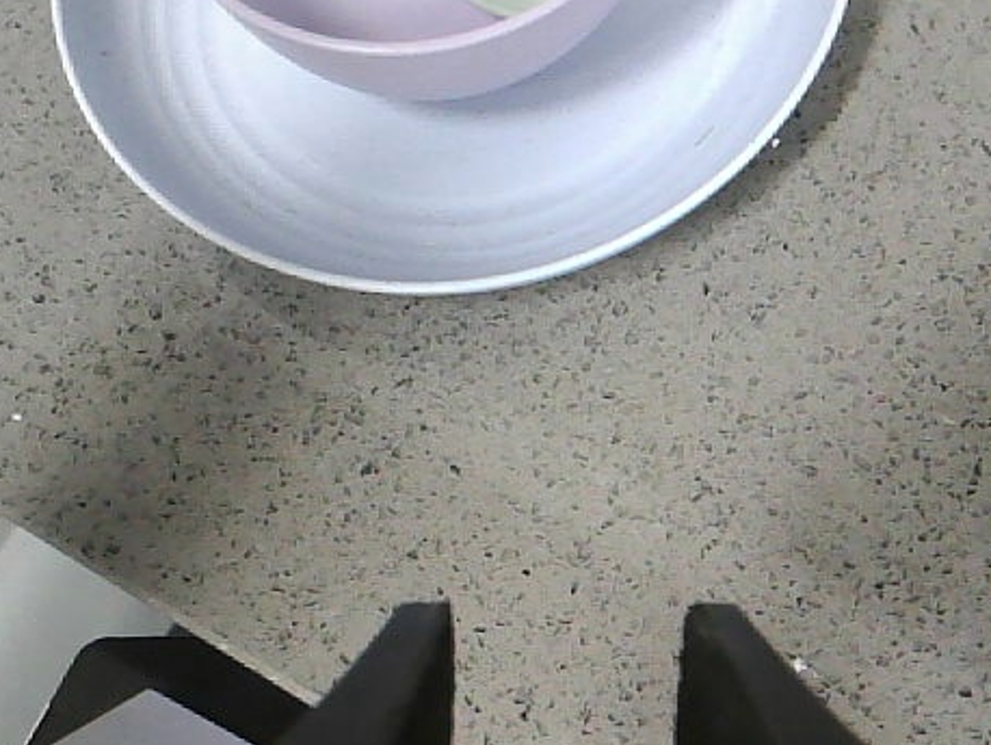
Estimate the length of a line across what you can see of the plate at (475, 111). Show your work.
Physical span ~ 18.1 cm
Edge pixels: (85, 111), (790, 111)
Span in pixels = 790 - 85 = 705 px
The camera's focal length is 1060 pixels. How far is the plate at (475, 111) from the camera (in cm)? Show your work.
Depth = focal length * physical span / span in pixels = 1060 * 18.1 / 705 = 27.2 cm
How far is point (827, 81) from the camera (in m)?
0.30
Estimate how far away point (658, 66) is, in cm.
29.9
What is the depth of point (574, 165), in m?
0.29
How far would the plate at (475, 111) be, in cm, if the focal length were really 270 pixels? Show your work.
Depth = focal length * physical span / span in pixels = 270 * 18.1 / 705 = 6.9 cm
